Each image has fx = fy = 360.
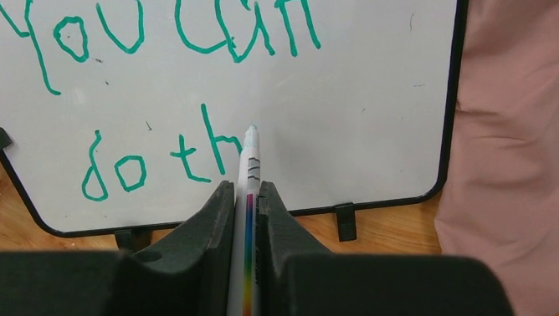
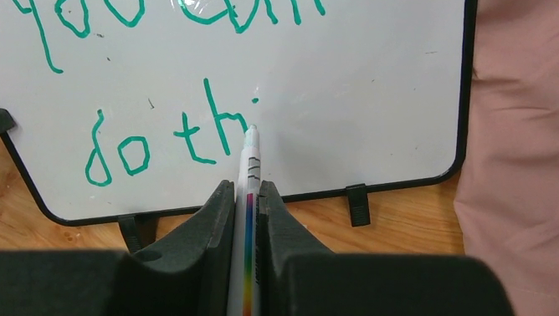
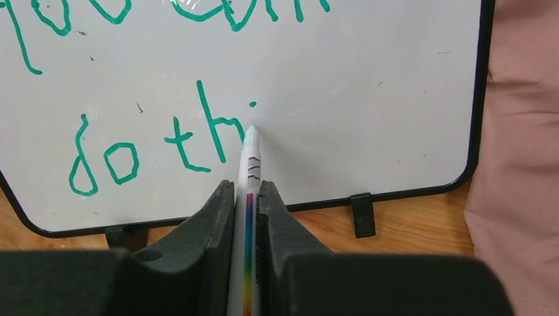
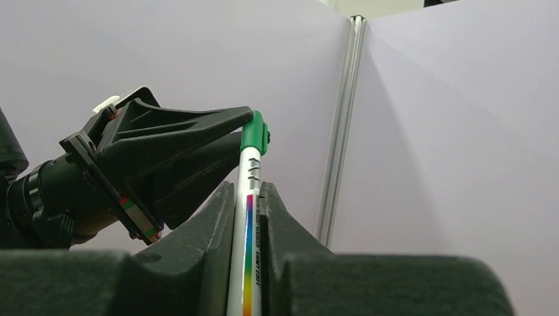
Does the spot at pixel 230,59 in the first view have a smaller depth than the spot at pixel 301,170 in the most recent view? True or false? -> True.
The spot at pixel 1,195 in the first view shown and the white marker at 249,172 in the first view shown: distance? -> About 0.28 m.
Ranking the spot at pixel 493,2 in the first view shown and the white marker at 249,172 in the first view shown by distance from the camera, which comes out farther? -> The spot at pixel 493,2 in the first view shown.
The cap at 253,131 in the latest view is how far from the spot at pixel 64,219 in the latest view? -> About 0.13 m.
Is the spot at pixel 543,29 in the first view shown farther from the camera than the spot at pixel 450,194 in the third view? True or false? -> False.
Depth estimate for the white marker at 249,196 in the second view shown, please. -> About 0.13 m.
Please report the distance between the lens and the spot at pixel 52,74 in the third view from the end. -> About 0.21 m.
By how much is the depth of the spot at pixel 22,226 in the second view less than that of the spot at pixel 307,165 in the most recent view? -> 0.59 m.
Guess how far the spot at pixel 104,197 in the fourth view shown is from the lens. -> About 0.19 m.
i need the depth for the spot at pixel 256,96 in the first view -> About 0.22 m.
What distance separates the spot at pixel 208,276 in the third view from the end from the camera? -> About 0.07 m.
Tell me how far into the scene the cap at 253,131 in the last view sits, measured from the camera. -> About 0.18 m.
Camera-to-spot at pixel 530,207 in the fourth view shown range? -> About 0.62 m.
